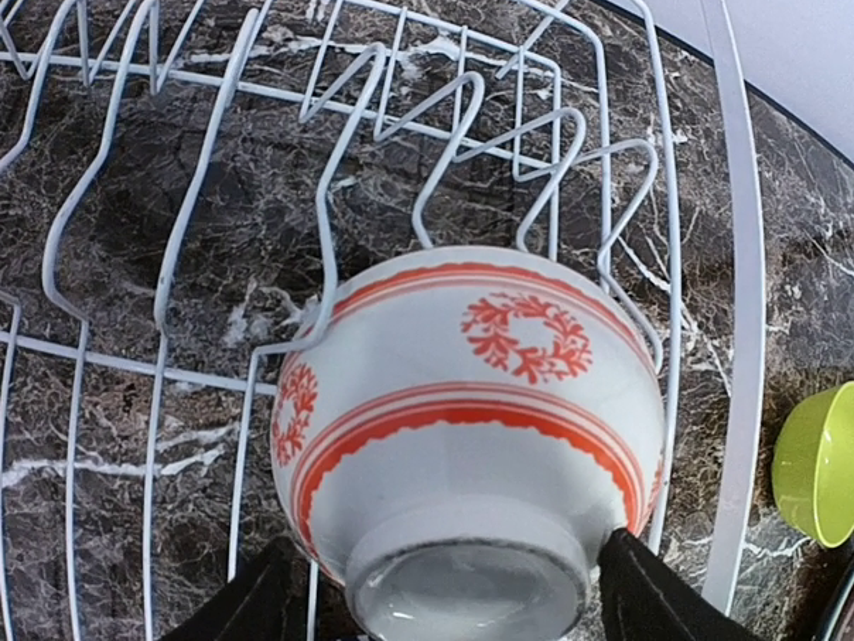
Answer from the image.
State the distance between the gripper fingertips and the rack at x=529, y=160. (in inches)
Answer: 7.5 inches
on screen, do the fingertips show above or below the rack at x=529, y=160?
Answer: below
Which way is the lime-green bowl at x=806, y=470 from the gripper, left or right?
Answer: right
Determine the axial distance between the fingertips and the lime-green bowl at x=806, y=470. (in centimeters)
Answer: 10.1 centimeters
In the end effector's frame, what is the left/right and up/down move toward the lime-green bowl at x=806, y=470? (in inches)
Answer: right by 8.6 inches, then down by 3.7 inches
